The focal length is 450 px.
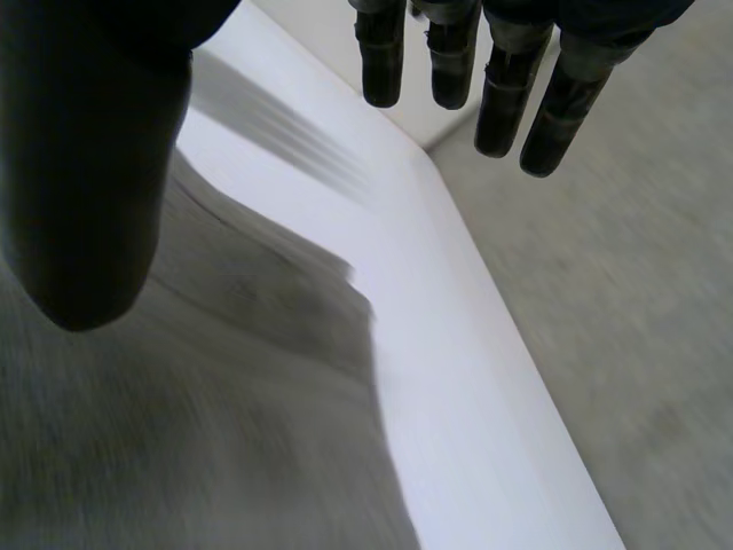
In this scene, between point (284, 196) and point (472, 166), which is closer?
point (284, 196)

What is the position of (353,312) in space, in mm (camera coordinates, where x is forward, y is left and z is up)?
(339, 7, -31)

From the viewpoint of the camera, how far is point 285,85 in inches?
19.77

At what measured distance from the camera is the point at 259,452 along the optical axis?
0.678 feet

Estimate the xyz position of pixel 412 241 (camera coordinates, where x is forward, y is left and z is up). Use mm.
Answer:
(526, -59, 35)

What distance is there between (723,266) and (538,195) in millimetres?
262

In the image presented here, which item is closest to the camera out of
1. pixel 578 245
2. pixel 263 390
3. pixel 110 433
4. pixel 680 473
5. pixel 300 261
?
pixel 110 433

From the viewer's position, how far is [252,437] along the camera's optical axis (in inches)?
8.20

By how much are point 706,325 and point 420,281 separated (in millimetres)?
343

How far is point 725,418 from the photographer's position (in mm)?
482

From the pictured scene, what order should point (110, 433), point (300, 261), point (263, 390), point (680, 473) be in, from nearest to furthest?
point (110, 433)
point (263, 390)
point (300, 261)
point (680, 473)

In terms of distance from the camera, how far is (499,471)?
0.375 metres

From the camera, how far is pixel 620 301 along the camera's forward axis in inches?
23.00

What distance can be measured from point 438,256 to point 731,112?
1.357ft

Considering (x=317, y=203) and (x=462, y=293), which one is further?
(x=462, y=293)

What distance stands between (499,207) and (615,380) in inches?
12.60

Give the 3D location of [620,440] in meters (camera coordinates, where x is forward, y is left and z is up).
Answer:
(0.539, -0.310, -0.204)

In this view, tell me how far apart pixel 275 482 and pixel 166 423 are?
0.189ft

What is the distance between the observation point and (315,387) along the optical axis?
260mm

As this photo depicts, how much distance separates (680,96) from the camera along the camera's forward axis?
612 mm

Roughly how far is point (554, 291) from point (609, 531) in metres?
0.299

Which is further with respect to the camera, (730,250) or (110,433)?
(730,250)

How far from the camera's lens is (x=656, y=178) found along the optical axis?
600 millimetres
